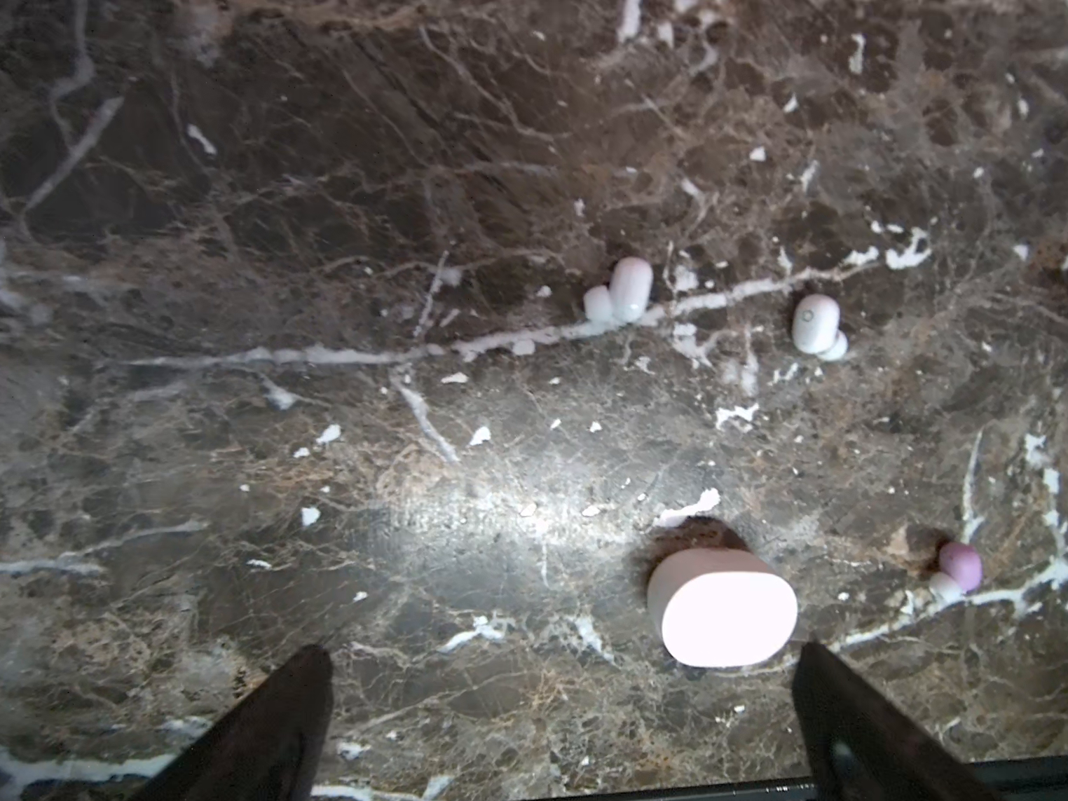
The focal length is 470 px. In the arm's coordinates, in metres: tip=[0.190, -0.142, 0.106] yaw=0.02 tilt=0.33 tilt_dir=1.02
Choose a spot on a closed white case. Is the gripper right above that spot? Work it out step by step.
Closed white case: pixel (724, 609)
Spot straight below the gripper: (507, 486)
Error right in the image: about 0.084 m
Error up in the image: about -0.045 m
Image right, in the arm's axes = (cos(yaw), sin(yaw)) = (cos(0.02), sin(0.02)) = (1.000, 0.020)
Image up, in the arm's axes = (-sin(yaw), cos(yaw)) = (-0.020, 1.000)
Move = error right * image right + error up * image up = 0.084 * (1.000, 0.020) + (-0.045) * (-0.020, 1.000) = (0.085, -0.043) m
New position = tip + move = (0.190, -0.142) + (0.085, -0.043) = (0.275, -0.185) m
Distance to move = sqrt(0.085^2 + (-0.043)^2) = 0.095 m
Lined up (within 0.02 m)? 0.095 >= 0.02, so no
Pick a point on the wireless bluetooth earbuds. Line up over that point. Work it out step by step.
Wireless bluetooth earbuds: pixel (816, 325)
Spot straight below the gripper: (507, 486)
Error right in the image: about 0.119 m
Error up in the image: about 0.061 m
Image right, in the arm's axes = (cos(yaw), sin(yaw)) = (cos(0.02), sin(0.02)) = (1.000, 0.020)
Image up, in the arm's axes = (-sin(yaw), cos(yaw)) = (-0.020, 1.000)
Move = error right * image right + error up * image up = 0.119 * (1.000, 0.020) + 0.061 * (-0.020, 1.000) = (0.118, 0.063) m
New position = tip + move = (0.190, -0.142) + (0.118, 0.063) = (0.308, -0.079) m
Distance to move = sqrt(0.118^2 + 0.063^2) = 0.134 m
Lined up to begin with (within 0.02 m)? 0.134 >= 0.02, so no
